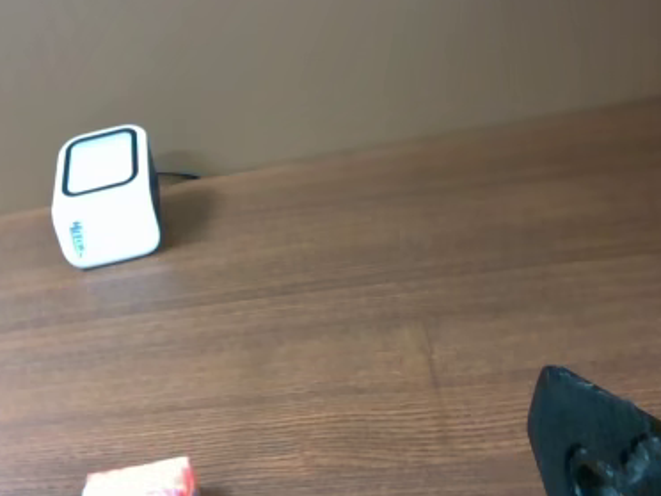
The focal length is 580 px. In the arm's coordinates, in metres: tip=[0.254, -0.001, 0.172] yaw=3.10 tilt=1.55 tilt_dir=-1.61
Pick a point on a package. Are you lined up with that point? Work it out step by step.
Package: pixel (157, 475)
Spot straight below the gripper: below the image
Offset right in the image: about -0.080 m
Offset up in the image: about 0.117 m
Image right, in the arm's axes = (cos(yaw), sin(yaw)) = (cos(3.10), sin(3.10)) = (-0.999, 0.042)
Image up, in the arm's axes = (-sin(yaw), cos(yaw)) = (-0.042, -0.999)
Move = offset right * image right + offset up * image up = -0.080 * (-0.999, 0.042) + 0.117 * (-0.042, -0.999) = (0.075, -0.120) m
Target = tip + move = (0.254, -0.001) + (0.075, -0.120) = (0.329, -0.121) m
Length of the move = sqrt(0.075^2 + (-0.120)^2) = 0.142 m
Lined up (within 0.02 m)? 0.142 >= 0.02, so no
